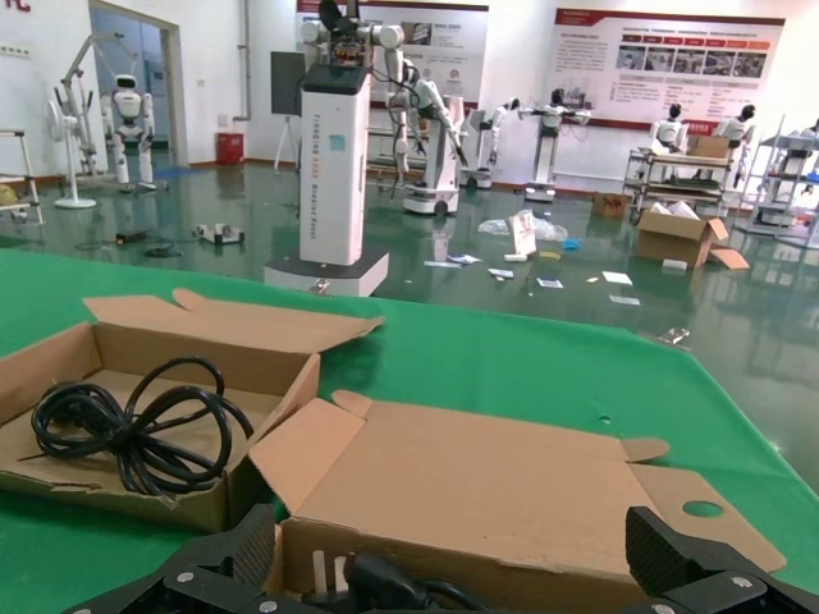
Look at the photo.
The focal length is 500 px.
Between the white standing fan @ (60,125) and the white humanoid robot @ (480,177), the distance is 461.5 cm.
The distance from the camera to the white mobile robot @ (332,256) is 262.5 cm.
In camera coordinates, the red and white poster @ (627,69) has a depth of 602.6 cm.
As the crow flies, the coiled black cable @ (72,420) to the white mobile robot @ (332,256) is 223.7 cm.
